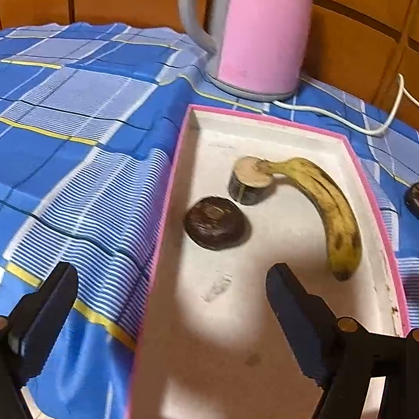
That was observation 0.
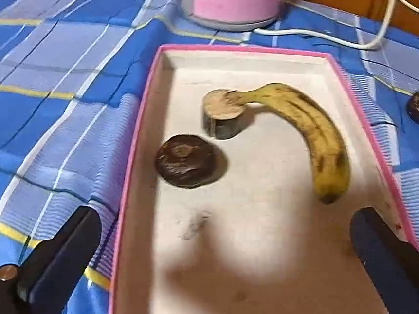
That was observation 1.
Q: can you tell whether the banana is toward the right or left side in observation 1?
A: right
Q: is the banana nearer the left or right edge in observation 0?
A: right
